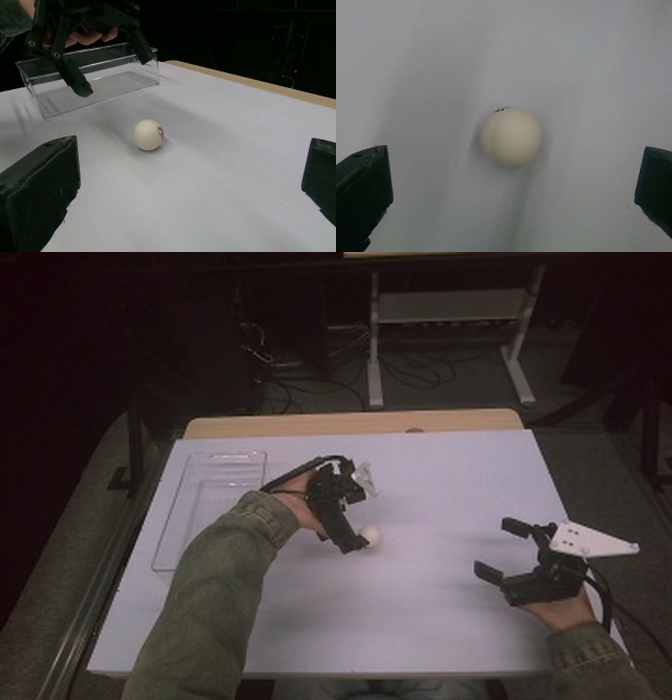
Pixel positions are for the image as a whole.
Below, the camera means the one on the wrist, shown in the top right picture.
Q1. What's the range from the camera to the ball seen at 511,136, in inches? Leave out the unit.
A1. 6.1

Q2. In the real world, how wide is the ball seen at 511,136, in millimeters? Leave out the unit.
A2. 40

